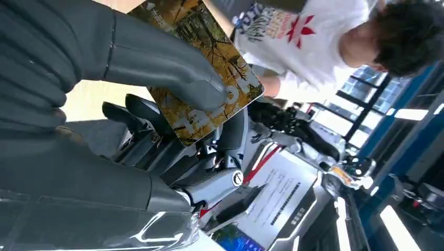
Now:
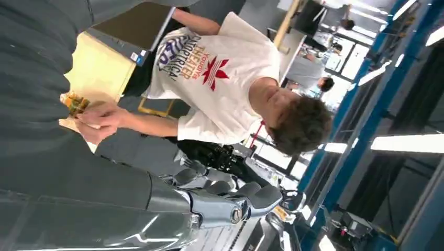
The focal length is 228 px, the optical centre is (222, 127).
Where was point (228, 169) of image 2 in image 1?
[291, 132]
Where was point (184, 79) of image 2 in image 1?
[270, 38]
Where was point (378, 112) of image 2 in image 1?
out of view
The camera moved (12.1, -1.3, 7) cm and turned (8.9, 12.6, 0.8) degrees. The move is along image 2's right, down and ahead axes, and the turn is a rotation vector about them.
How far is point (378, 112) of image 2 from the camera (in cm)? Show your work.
In image 1: out of view, so can't triangulate
Depth ≈ 377.8 cm
